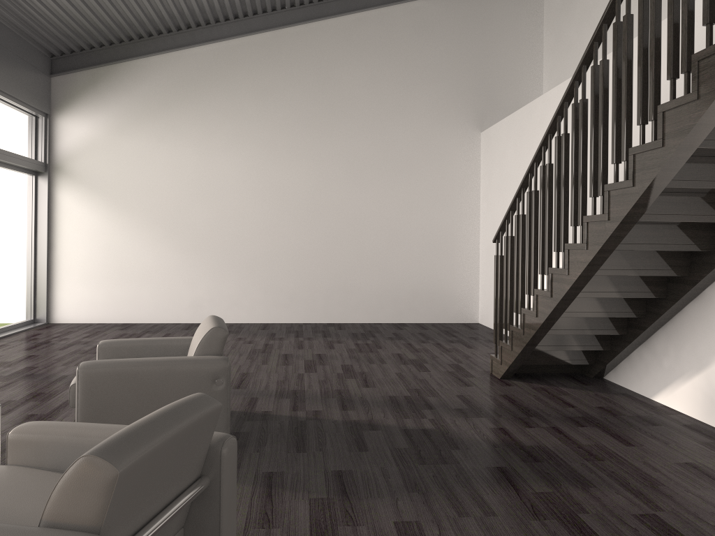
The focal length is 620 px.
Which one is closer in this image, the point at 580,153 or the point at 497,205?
the point at 580,153

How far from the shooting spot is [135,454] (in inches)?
60.6

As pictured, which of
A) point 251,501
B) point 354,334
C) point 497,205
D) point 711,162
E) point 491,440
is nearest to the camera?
point 251,501

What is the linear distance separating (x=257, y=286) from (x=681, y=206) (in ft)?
22.1

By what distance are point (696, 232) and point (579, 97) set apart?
2679 millimetres

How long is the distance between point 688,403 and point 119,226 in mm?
7752

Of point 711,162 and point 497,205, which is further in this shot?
point 497,205

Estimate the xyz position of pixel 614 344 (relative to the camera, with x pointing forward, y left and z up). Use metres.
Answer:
(5.33, -2.22, -0.86)

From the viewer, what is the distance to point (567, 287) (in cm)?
424

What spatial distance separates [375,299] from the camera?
9.59 meters

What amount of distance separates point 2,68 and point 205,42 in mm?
2804

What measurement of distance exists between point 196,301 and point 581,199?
6.68 m

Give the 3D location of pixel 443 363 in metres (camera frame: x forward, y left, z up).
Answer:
(6.38, -0.89, -1.23)

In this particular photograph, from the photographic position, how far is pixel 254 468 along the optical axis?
333 cm

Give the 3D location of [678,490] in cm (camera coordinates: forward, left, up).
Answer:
(309, -160, -123)

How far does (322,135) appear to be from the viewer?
31.2 ft

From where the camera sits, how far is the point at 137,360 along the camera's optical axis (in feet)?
11.5

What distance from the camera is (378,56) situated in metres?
9.60

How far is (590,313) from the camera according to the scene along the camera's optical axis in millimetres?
4814

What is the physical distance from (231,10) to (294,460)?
7307 mm

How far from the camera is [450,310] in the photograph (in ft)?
31.8

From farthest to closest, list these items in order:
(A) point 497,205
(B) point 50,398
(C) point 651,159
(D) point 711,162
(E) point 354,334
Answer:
1. (A) point 497,205
2. (E) point 354,334
3. (B) point 50,398
4. (D) point 711,162
5. (C) point 651,159

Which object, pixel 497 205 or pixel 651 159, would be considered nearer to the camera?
pixel 651 159
